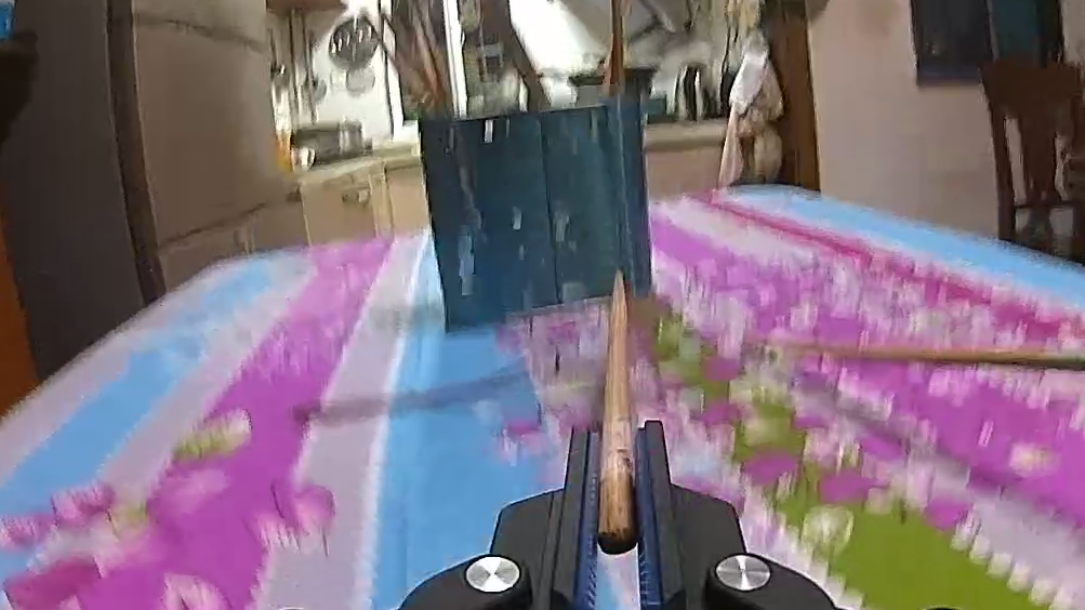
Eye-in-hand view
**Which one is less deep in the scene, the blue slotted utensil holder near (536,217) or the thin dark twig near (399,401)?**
Looking at the blue slotted utensil holder near (536,217) and the thin dark twig near (399,401), what sits nearer the lens is the thin dark twig.

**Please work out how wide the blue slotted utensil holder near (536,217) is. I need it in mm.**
The physical width of the blue slotted utensil holder near (536,217) comes out to 145 mm.

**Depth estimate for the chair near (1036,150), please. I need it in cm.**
Seen from the camera, the chair near (1036,150) lies at a depth of 177.2 cm.

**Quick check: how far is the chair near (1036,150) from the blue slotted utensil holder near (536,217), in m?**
In the real scene, the chair near (1036,150) and the blue slotted utensil holder near (536,217) are separated by 1.969 m, point to point.

